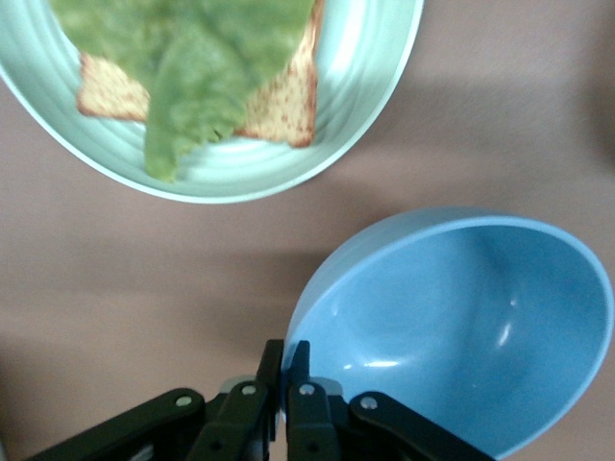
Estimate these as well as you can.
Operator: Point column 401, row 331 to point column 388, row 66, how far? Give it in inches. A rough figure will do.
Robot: As the crow flies, point column 401, row 331 to point column 388, row 66 is 5 inches.
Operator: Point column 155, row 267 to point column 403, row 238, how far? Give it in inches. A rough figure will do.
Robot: As the crow flies, point column 155, row 267 to point column 403, row 238 is 7 inches.
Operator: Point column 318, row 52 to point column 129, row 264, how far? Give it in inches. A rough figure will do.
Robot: As the crow flies, point column 318, row 52 to point column 129, row 264 is 7 inches.
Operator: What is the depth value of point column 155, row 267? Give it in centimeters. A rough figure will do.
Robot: Measured from the camera, point column 155, row 267 is 24 centimeters away.
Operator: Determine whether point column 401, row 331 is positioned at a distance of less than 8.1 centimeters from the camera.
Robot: No.
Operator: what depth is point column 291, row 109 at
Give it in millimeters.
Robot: The camera sees point column 291, row 109 at a depth of 177 millimeters.
